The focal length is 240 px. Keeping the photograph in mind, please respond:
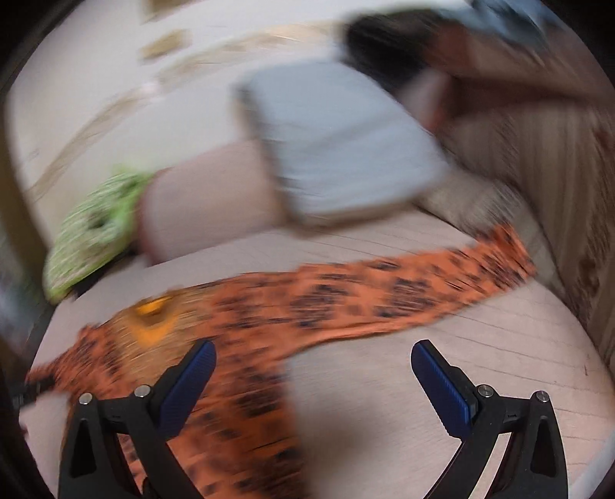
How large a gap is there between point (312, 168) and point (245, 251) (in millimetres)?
222

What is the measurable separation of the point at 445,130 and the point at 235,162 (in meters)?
0.56

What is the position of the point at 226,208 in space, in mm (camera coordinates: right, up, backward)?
(-213, 154, -564)

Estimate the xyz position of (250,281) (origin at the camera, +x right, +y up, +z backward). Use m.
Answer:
(-0.099, -0.021, -0.384)

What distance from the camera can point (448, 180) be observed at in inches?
16.66

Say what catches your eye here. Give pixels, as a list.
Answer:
- striped cushion [569,184]

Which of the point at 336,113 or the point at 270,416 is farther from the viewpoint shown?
the point at 336,113

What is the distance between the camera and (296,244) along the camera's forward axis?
0.47 m

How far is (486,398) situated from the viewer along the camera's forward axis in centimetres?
5.6

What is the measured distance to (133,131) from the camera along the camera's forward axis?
61.4 centimetres

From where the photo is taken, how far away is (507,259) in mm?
303

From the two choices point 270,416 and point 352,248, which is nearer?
point 270,416

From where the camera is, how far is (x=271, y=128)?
0.43 metres

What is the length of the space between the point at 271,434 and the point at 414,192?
0.50 metres

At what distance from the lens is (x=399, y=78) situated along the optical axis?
19.89 inches

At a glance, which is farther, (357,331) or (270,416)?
(357,331)

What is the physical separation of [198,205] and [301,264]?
0.35m

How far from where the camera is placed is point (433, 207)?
441 mm
